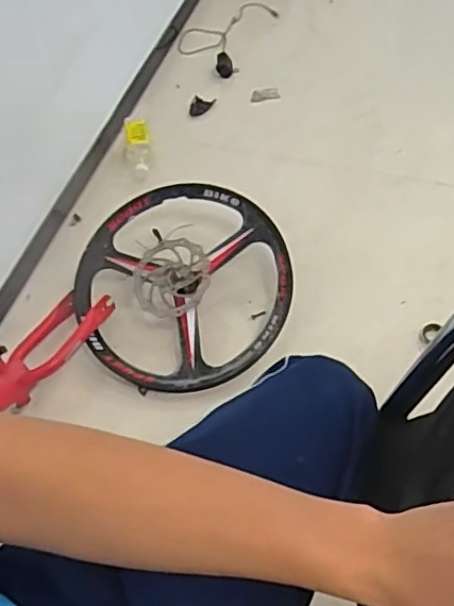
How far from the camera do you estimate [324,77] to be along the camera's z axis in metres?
1.62

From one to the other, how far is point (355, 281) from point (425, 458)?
2.532 ft

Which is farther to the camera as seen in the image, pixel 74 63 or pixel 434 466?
pixel 74 63

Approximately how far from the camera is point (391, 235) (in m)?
1.30

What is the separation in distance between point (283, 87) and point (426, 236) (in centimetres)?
60.3

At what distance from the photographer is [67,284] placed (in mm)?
1282

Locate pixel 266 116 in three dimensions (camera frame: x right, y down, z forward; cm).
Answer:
(10.4, -46.8, 157.9)

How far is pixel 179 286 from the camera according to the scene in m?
1.17

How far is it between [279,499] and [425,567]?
9.0cm

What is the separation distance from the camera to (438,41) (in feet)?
5.29

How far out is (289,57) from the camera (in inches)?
67.41

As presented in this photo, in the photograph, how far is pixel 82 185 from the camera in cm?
153.6

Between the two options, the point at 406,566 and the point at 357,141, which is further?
the point at 357,141

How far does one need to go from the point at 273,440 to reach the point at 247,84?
1.32 m

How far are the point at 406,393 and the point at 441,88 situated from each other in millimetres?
1183

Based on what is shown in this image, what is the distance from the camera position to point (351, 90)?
157.5 centimetres

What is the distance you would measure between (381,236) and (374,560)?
1039 millimetres

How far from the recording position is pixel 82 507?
33.2cm

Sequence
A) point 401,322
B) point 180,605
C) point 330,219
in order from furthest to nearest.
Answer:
point 330,219
point 401,322
point 180,605

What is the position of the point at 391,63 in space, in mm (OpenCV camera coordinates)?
(432, -623, 1598)

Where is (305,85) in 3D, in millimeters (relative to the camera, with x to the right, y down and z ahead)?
(209, -564, 1621)

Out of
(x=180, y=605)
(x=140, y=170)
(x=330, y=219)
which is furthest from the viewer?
(x=140, y=170)

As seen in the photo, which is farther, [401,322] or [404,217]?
[404,217]
